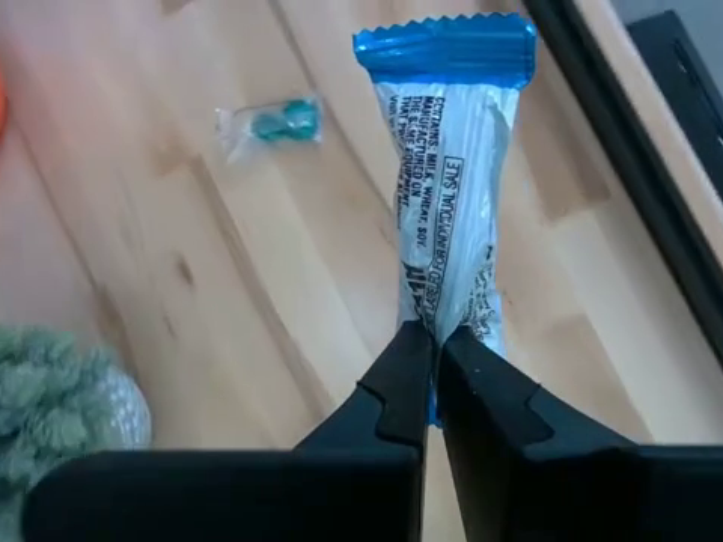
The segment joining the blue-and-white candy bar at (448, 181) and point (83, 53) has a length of 369 millimeters.
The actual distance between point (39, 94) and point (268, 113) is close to 183 millimeters.
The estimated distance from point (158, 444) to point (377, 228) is 218 millimeters.
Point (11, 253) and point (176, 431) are 185 millimeters apart.
